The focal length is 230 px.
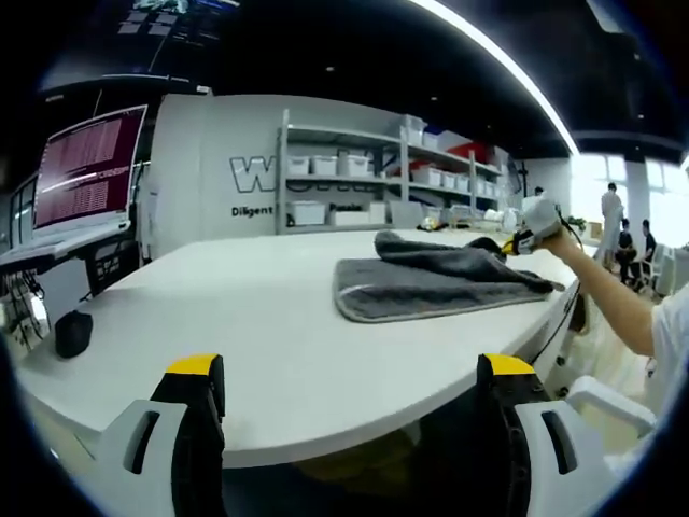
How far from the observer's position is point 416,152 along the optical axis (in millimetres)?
3050

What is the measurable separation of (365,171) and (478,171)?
2.761 m

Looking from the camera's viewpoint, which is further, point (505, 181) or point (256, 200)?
point (505, 181)

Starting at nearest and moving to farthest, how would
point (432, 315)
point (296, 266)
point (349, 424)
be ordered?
point (349, 424) → point (432, 315) → point (296, 266)

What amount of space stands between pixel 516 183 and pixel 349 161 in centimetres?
183.1

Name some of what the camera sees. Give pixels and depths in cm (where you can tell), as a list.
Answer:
- white table (258,323): 24.1 cm
- monitor (88,172)
- dark grey towel (436,282)

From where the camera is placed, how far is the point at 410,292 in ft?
0.976

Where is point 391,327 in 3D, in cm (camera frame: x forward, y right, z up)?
(23.6, 4.6, -7.6)

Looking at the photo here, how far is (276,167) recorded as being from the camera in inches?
105.23

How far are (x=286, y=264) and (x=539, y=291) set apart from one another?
53.8 cm

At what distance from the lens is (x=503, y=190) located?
3776mm

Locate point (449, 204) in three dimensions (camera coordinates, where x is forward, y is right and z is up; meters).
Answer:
(3.939, 1.896, 1.012)

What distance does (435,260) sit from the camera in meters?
0.446

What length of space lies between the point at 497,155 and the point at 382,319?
17.998 ft

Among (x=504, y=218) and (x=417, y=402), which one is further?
(x=504, y=218)

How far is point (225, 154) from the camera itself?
2351 mm

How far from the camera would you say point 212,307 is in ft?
0.895

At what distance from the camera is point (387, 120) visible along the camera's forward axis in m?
3.213
